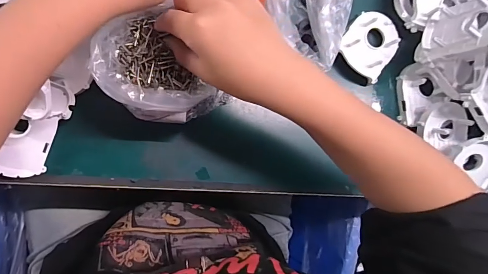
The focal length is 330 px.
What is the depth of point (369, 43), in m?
0.394
